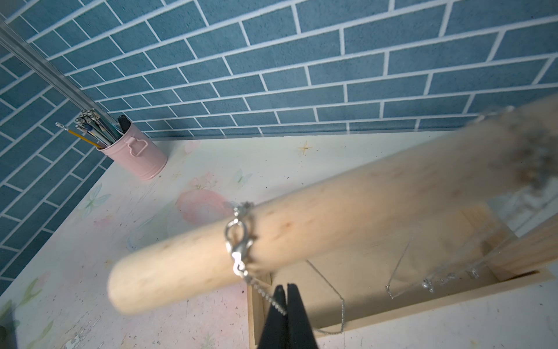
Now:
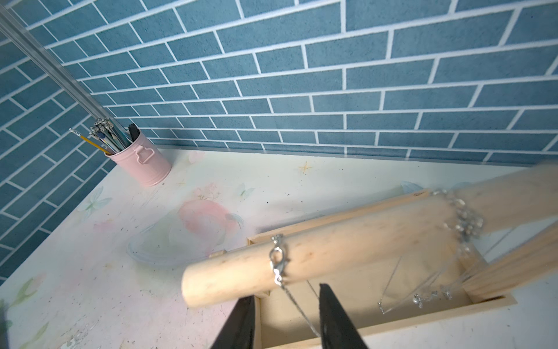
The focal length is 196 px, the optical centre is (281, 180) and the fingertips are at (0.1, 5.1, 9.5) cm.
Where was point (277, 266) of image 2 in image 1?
[237, 248]
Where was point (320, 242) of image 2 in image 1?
[303, 206]
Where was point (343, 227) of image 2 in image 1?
[337, 181]
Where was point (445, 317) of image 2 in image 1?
[467, 298]
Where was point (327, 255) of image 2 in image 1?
[313, 224]
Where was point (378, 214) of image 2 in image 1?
[392, 157]
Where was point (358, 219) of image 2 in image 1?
[360, 168]
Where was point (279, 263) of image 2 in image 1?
[239, 244]
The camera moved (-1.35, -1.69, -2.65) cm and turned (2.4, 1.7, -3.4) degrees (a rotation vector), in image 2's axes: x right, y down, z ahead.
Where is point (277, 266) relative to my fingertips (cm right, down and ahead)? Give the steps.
Match in image 1: (237, 248)
Lens distortion: small
With the camera's turn undone = (237, 248) rotated by (-2.4, -1.7, 3.4) degrees = (226, 255)
Shift in x = 226 − 277 = -51 px
Pixels from centre = 226 − 281 = -55 px
Depth = (focal length × move right − pixels from centre × move ahead) ÷ shift = (196 × (-1.35) − (-55) × (-2.65)) ÷ (-51) = (-264.6 − 145.75) ÷ (-51) = -410.35 ÷ (-51) = 8.0 cm
Right of the camera ≈ -0.2 cm
Down from the camera ≈ 3.3 cm
Offset = (right, down, depth) − fingertips = (-0.2, 3.3, 8.0) − (0.1, 5.1, 9.5) = (-0.3, -1.8, -1.5) cm
Is that point where the fingertips would close? no
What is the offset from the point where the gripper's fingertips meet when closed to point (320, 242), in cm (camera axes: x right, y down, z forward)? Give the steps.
Match in image 1: (303, 206)
Lens distortion: small, but non-square pixels can throw off triangulation
Depth ≈ 8.0 cm
Right of the camera ≈ 1.6 cm
Down from the camera ≈ 2.3 cm
Offset = (right, down, depth) − fingertips = (1.6, 2.3, 8.0) − (0.1, 5.1, 9.5) = (1.5, -2.8, -1.5) cm
Is that point where the fingertips would close? no
